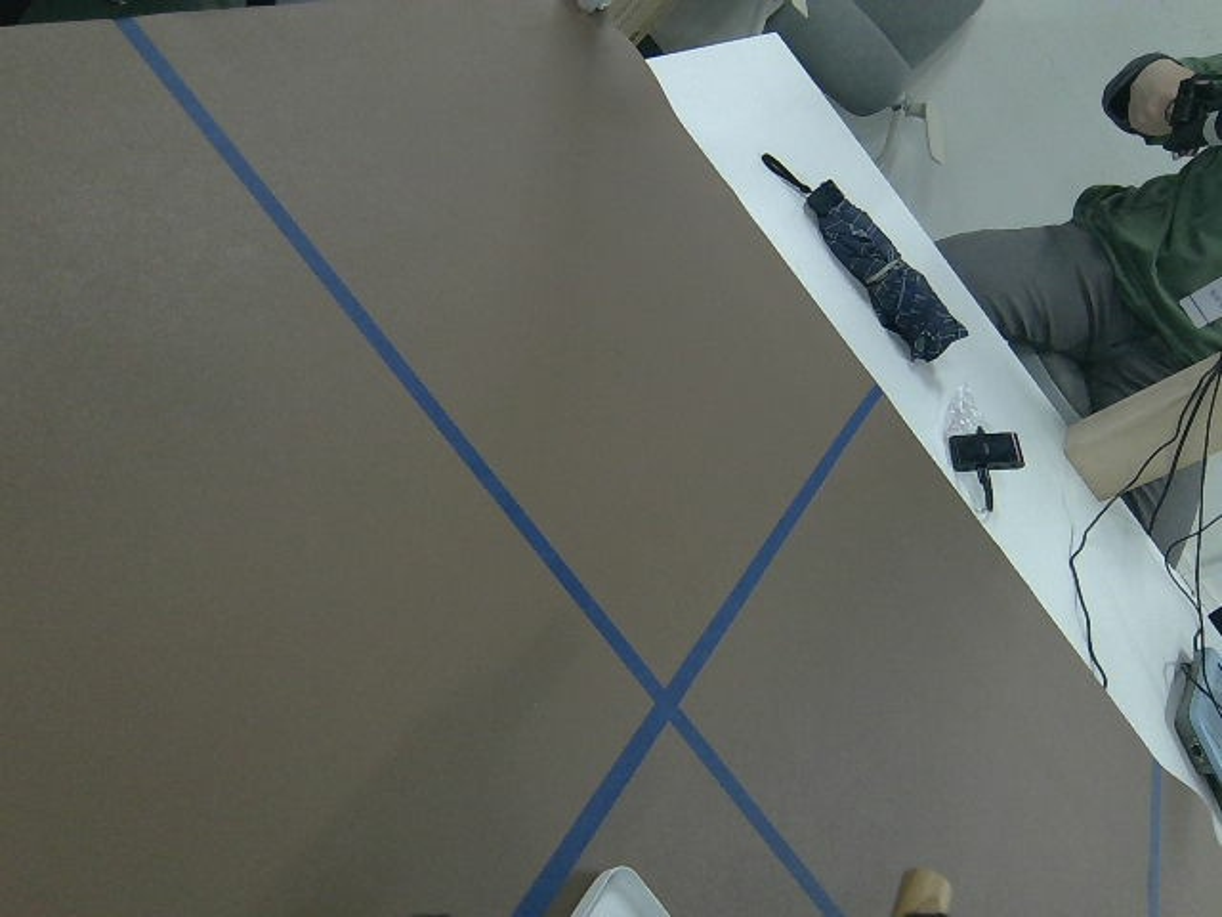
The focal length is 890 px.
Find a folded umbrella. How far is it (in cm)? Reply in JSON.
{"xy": [879, 266], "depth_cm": 103.7}
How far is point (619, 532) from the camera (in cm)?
45.0
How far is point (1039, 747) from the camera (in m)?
0.630
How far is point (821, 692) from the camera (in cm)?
49.7
